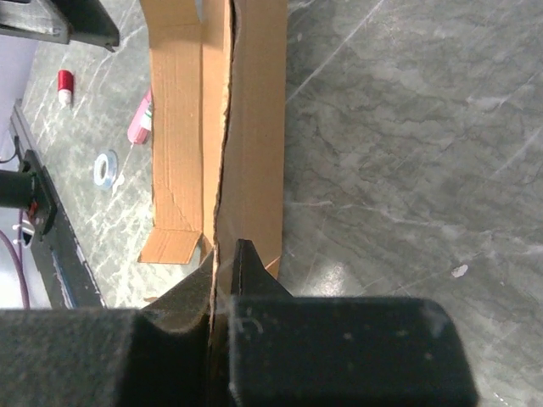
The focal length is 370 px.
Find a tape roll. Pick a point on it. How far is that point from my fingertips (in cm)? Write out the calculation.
Where the fingertips would meet: pixel (236, 248), depth ≈ 14.9 cm
Tape roll: pixel (105, 163), depth ≈ 46.1 cm
Ahead = object depth - fingertip depth = 46.1 - 14.9 = 31.2 cm
Right of the fingertips ≈ -17.7 cm
Down from the fingertips ≈ -6.7 cm
Distance = √(ahead² + right² + down²) = √(31.2² + (-17.7)² + (-6.7)²) = 36.5 cm
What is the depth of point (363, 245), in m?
0.217
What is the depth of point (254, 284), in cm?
9.4
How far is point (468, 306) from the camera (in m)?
0.177
